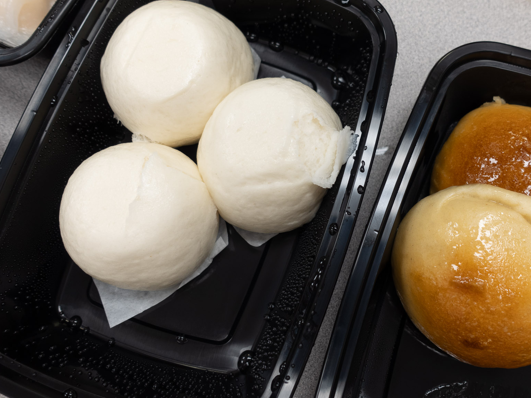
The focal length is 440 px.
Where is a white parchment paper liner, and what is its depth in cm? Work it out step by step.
Location: (145, 298)
Endpoints: (105, 312), (228, 243)
Span in pixels = √((228 - 105)² + (312 - 243)²) = 141 px
True span ≈ 6.8 cm
Distance from the camera = focal length × true span / span in pixels = 440 × 6.8 / 141 = 21.2 cm
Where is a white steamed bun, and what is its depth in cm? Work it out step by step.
Location: (137, 217)
Endpoints: (61, 202), (217, 229)
Span in pixels = √((217 - 61)² + (229 - 202)²) = 158 px
True span ≈ 6.8 cm
Distance from the camera = focal length × true span / span in pixels = 440 × 6.8 / 158 = 18.9 cm
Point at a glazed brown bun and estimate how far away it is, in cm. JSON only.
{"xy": [493, 274], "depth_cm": 16.5}
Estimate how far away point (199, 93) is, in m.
0.19
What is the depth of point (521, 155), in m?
0.19
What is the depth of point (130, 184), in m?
0.18
